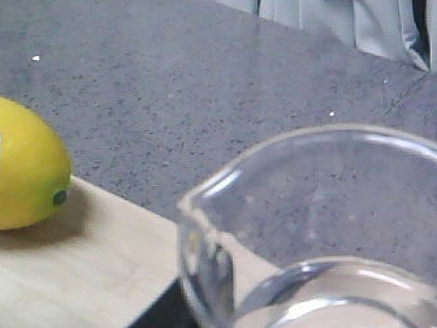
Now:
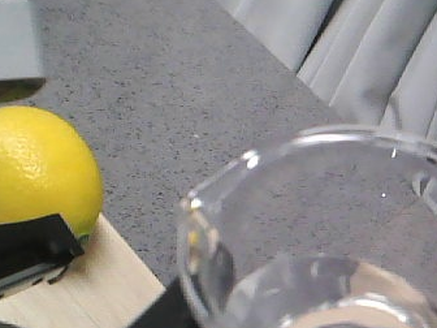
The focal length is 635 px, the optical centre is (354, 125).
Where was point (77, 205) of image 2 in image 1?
[34, 164]
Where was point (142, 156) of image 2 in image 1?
[120, 129]
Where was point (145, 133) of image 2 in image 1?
[116, 109]
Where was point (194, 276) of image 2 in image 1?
on the gripper
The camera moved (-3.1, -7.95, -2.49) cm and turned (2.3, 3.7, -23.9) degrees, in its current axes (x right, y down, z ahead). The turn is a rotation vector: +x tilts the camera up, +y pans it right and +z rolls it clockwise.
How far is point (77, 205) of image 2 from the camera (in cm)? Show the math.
Match in image 1: (34, 164)
Lens distortion: small
Without the rotation = (34, 164) rotated by (-2.3, -3.7, 23.9) degrees = (-11, 44)
Shift in y = 44 - 205 = -161 px
Pixels from centre = 44 - 125 = -81 px
Depth = (focal length * move down - pixels from centre * move ahead) / shift = (635 * (-7.95) - (-81) * (-2.49)) / (-161) = (-5048.25 - 201.69) / (-161) = -5249.94 / (-161) = 32.6 cm
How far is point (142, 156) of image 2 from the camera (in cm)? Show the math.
Match in image 1: (120, 129)
Lens distortion: small
Without the rotation = (120, 129) rotated by (-2.3, -3.7, 23.9) degrees = (88, 48)
Shift in y = 48 - 156 = -108 px
Pixels from centre = 48 - 125 = -77 px
Depth = (focal length * move down - pixels from centre * move ahead) / shift = (635 * (-7.95) - (-77) * (-2.49)) / (-108) = (-5048.25 - 191.73) / (-108) = -5239.98 / (-108) = 48.5 cm
